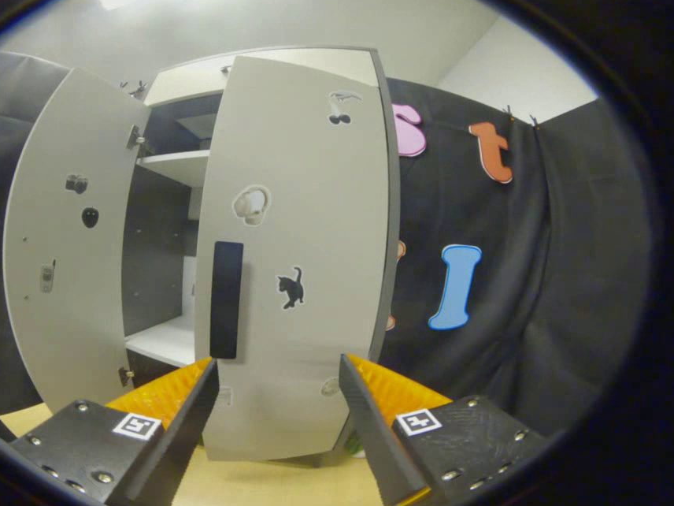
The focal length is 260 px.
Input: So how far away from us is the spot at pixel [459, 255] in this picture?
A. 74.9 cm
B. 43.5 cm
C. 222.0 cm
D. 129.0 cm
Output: A
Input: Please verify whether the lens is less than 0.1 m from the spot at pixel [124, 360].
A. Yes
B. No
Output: B
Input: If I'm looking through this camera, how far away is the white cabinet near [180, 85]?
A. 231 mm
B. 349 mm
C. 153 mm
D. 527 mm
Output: B
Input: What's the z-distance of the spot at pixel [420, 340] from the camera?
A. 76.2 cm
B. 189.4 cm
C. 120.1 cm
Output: A
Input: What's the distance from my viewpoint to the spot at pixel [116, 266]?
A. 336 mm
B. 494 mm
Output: A
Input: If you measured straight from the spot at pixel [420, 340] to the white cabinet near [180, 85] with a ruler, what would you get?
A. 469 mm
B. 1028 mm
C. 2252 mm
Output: B
